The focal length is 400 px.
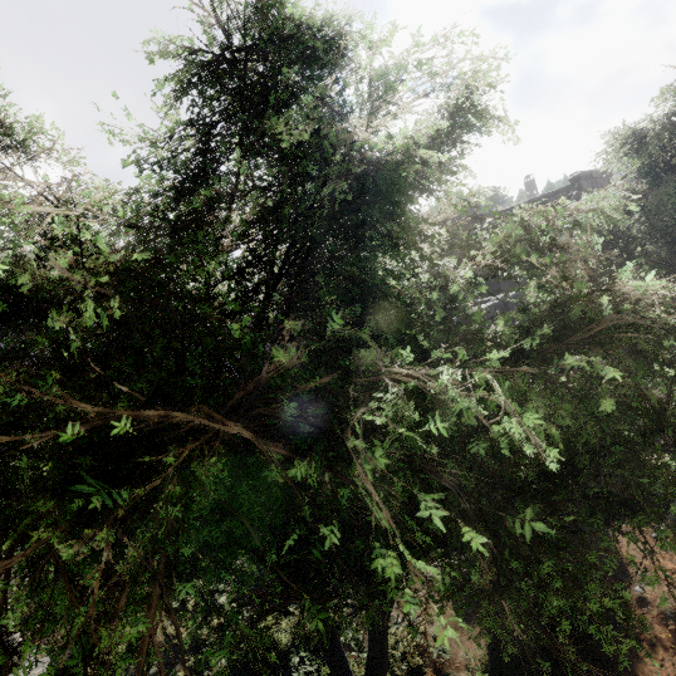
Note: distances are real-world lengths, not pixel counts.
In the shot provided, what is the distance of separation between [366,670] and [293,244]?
5.49m

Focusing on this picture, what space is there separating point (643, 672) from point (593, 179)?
18541mm

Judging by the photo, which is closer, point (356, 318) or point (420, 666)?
point (356, 318)

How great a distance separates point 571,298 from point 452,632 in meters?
2.41

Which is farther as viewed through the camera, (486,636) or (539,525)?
(486,636)

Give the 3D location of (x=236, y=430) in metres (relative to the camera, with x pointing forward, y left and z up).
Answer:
(1.35, 0.34, -0.32)

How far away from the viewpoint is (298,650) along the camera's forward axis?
7153mm

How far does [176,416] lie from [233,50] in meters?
3.17

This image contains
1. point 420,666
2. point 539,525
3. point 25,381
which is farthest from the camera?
point 420,666

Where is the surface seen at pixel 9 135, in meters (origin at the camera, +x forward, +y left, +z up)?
(3.83, 2.95, 1.81)

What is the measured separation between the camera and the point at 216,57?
10.8 ft

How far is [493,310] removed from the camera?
1207 cm

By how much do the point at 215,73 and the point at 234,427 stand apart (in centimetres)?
319

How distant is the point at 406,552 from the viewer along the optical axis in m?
0.85

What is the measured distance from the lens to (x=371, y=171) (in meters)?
3.16

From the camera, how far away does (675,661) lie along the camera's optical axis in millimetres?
5789

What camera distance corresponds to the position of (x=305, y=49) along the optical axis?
3.59m

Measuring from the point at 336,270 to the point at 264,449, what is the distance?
2.75 meters

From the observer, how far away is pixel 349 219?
11.8ft

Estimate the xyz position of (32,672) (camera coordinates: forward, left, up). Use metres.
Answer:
(5.61, 4.34, -4.78)

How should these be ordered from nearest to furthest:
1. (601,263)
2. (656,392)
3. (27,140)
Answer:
(27,140) < (656,392) < (601,263)

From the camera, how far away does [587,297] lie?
247 cm

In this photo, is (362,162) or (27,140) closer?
(362,162)
